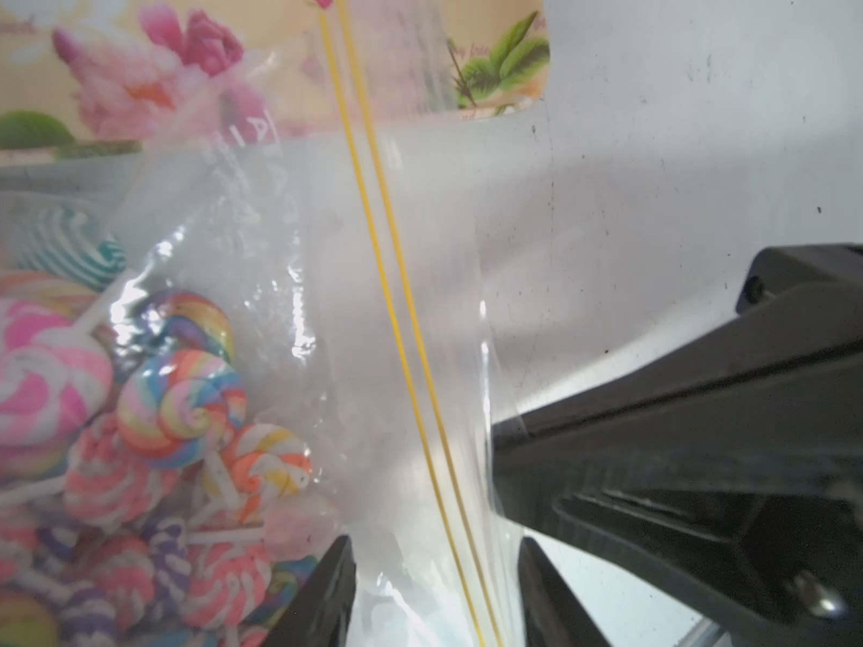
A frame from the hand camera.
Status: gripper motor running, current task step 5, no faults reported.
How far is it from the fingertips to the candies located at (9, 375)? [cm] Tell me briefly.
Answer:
9.6 centimetres from the fingertips.
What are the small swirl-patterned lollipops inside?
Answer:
A clear plastic bag
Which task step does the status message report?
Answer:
The status message reports task step 5.
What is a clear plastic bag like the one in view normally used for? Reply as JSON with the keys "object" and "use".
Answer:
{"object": "clear plastic bag", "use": "holding and protecting small items while keeping them visible"}
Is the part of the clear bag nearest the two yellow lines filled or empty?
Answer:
Empty
